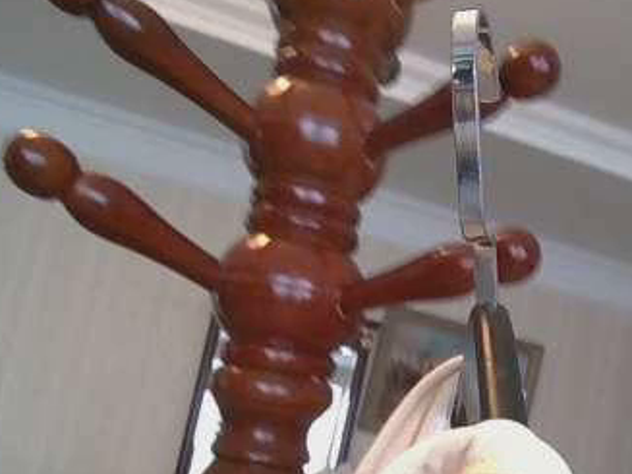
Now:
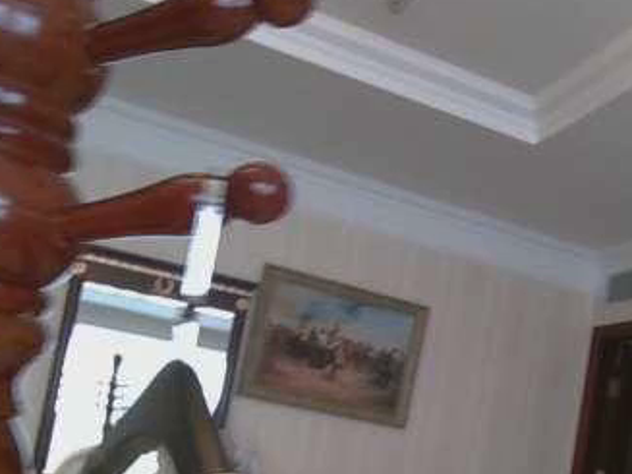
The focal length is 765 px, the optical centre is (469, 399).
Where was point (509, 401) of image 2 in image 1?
[622, 441]
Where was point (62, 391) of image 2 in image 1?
[200, 422]
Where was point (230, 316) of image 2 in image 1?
[355, 354]
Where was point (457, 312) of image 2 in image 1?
[571, 351]
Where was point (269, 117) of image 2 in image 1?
[398, 164]
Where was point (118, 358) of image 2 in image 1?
hidden
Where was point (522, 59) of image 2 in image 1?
out of view
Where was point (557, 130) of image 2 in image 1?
out of view
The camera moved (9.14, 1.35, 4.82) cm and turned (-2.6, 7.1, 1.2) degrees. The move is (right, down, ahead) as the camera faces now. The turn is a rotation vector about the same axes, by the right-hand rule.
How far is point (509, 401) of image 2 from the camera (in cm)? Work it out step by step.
In image 1: (622, 441)
Lens distortion: small
Corrected for the turn = (622, 441) rotated by (2.6, -7.1, -1.2) degrees = (526, 404)
Disparity in x = 526 − 509 = 17 px
Pixels from centre = 526 − 469 = 57 px
Depth = (focal length × move right − pixels from centre × move ahead) / disparity = (765 × 9.14 − 57 × 4.82) / 17 = (6992.1 − 274.74) / 17 = 6717.36 / 17 = 395.1 cm
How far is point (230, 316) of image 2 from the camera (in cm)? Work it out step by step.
In image 1: (355, 354)
Lens distortion: small
Corrected for the turn = (355, 354) rotated by (2.6, -7.1, -1.2) degrees = (254, 321)
Disparity in x = 254 − 230 = 24 px
Pixels from centre = 254 − 469 = -215 px
Depth = (focal length × move right − pixels from centre × move ahead) / disparity = (765 × 9.14 − (-215) × 4.82) / 24 = (6992.1 − (-1036.3)) / 24 = 8028.4 / 24 = 334.5 cm
